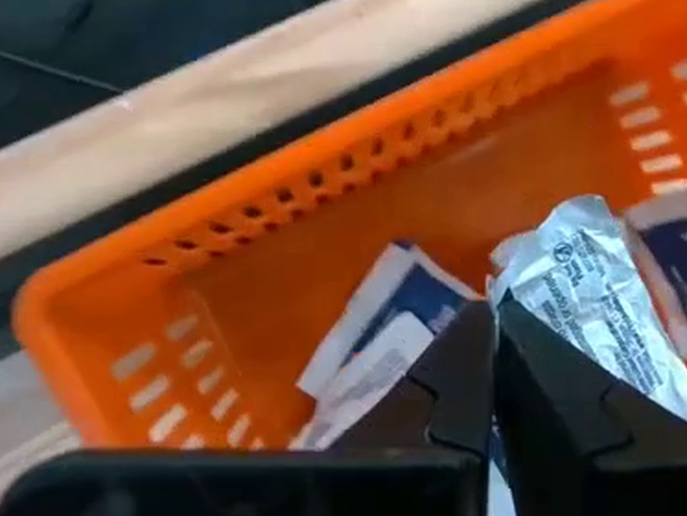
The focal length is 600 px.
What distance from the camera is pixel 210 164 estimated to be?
16.0 centimetres

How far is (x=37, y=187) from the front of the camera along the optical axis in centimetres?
15.9

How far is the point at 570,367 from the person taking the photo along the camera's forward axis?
0.075 m

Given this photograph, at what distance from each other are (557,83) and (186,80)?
0.321 ft

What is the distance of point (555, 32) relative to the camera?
0.107 metres

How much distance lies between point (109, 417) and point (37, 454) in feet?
0.233

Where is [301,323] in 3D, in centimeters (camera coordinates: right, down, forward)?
(-1.1, 1.7, 16.4)

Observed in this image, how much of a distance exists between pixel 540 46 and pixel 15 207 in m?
0.130

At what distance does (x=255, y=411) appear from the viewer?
16.4 cm

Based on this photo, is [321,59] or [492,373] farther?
[321,59]

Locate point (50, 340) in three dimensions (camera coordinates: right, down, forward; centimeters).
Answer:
(-4.8, 1.4, 10.9)

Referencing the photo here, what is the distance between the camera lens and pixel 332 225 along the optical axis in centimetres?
16.2

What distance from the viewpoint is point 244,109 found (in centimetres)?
16.1

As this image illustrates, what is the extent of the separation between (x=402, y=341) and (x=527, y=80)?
7.4 cm

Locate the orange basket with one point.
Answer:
[395,157]

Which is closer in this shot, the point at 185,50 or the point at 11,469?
the point at 11,469

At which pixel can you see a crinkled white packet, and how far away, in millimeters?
(599, 314), 143 millimeters

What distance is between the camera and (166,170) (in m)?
0.161

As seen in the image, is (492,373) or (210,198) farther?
(210,198)
